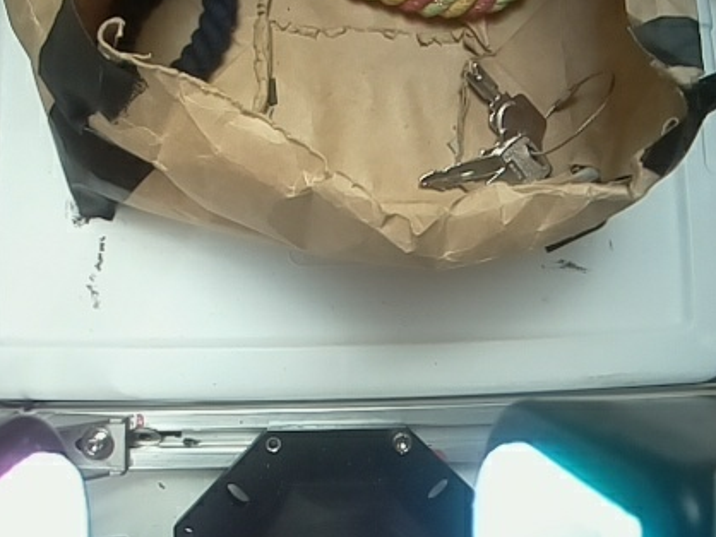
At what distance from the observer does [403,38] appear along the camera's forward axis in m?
0.31

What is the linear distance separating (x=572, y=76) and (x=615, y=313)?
5.00 inches

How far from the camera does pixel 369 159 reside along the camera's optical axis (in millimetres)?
299

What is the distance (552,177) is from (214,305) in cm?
18.6

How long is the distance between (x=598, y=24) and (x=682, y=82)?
13.3cm

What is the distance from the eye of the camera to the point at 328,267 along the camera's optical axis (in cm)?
29.0

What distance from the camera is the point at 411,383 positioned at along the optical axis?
0.29 metres

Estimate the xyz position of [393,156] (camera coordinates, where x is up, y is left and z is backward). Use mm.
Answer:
(58, -19, -301)

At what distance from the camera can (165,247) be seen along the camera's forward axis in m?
0.28

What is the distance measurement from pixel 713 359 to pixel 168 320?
11.29 inches

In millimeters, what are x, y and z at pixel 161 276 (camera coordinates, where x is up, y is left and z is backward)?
(-4, 98, -277)

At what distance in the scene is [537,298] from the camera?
0.31 m

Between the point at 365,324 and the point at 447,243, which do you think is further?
the point at 365,324

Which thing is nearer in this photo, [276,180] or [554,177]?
[276,180]

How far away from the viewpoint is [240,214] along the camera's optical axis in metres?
0.19

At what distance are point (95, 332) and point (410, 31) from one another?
0.754 ft

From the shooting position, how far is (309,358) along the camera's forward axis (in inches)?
11.24

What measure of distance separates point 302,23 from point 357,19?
3.0 centimetres

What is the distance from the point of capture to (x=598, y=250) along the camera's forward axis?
1.029 feet

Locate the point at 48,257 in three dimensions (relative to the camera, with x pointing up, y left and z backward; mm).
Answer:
(5, 157, -268)
